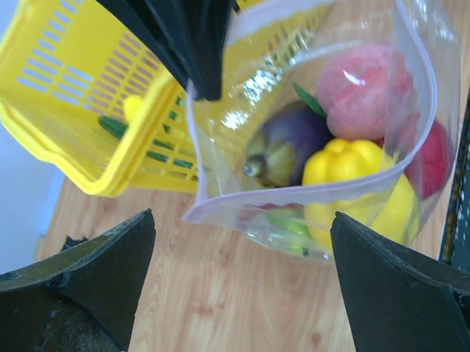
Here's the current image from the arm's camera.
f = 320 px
In a left-right mirrored copy of this photo, which side shows the pepper at pixel (346,160), right or left? left
The pepper at pixel (346,160) gets reached by a sideways scan starting at the image centre if the scan goes which way, left or right? right
